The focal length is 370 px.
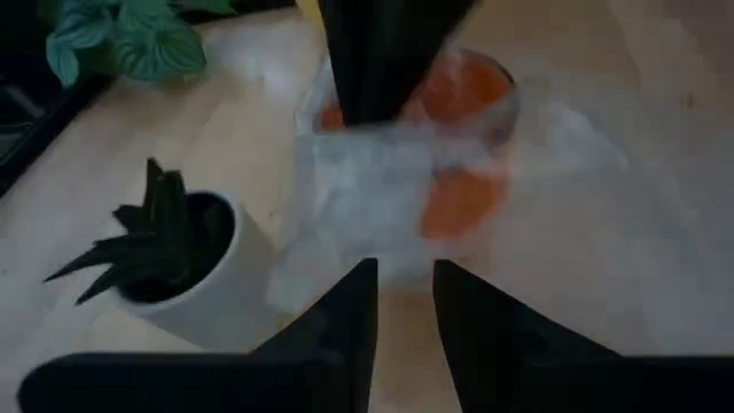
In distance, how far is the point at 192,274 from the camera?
180 mm

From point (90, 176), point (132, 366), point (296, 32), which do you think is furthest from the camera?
point (296, 32)

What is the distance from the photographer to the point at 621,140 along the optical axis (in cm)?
25.6

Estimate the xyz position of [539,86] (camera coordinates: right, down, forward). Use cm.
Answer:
(14.1, -10.3, 30.8)

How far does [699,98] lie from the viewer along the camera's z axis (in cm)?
26.3

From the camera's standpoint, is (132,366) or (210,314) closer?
(132,366)

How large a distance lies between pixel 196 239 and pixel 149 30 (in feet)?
1.086

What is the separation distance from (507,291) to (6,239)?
43.9cm

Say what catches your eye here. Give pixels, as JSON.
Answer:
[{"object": "raised wrap", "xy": [367, 195]}]

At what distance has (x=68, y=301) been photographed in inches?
11.09

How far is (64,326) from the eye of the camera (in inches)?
10.54

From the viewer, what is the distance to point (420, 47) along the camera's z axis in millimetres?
132

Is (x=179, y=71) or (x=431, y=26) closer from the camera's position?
(x=431, y=26)

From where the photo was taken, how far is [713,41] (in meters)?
0.293

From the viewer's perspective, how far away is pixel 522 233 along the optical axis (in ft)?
0.760

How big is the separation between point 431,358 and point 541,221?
0.360 feet

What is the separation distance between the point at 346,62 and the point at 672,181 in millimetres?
221

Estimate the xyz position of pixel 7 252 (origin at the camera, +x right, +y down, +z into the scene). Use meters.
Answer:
(-0.327, 0.039, 0.332)
